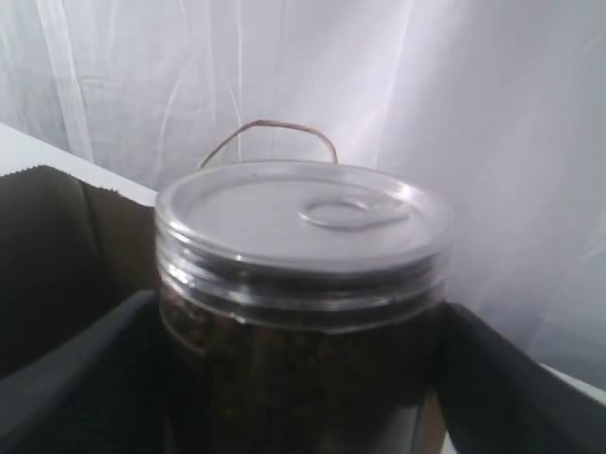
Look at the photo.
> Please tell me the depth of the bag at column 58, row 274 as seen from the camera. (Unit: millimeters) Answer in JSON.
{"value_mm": 251}
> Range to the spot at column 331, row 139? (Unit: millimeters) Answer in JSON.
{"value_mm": 613}
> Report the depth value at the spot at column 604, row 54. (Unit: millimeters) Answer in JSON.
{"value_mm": 404}
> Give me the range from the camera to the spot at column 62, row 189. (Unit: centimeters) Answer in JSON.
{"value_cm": 23.9}
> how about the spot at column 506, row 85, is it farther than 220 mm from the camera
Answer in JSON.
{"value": true}
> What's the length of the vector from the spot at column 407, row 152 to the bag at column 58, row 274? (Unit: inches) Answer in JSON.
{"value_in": 15.7}
